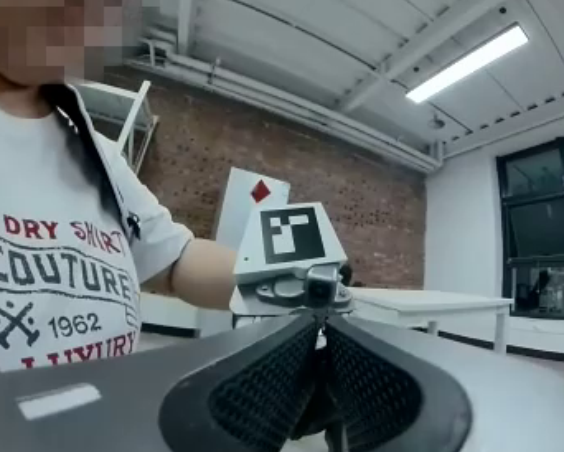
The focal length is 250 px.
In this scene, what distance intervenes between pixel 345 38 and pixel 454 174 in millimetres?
2753

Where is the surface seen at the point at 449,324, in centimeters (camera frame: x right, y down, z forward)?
(231.6, 148.7, 302.5)

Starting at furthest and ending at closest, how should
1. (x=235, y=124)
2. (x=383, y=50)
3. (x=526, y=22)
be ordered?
(x=235, y=124), (x=383, y=50), (x=526, y=22)

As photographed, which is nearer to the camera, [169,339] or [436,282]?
[169,339]

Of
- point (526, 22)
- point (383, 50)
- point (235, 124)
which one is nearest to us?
point (526, 22)

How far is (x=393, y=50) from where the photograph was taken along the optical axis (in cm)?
188.7

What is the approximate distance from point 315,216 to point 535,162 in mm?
3845

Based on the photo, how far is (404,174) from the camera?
12.055 ft

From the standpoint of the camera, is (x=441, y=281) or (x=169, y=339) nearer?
(x=169, y=339)

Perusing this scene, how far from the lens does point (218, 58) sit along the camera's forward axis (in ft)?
7.870

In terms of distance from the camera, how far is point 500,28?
1193mm

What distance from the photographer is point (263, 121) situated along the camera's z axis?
2.906 metres

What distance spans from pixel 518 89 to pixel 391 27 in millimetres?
1674

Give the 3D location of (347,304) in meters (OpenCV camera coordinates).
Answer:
(0.053, 0.067, 0.203)

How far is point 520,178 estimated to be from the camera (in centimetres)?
239.5

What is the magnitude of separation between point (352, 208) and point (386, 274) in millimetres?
1129

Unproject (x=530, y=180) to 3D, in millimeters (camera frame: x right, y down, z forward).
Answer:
(3199, -488, 2263)

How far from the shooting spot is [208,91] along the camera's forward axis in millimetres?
2689

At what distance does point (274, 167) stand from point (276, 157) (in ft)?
0.424

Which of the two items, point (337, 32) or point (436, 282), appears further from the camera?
point (436, 282)

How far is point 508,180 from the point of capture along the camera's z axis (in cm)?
255.5

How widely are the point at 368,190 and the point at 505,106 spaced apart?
2.157 meters

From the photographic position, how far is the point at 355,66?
2.230 metres
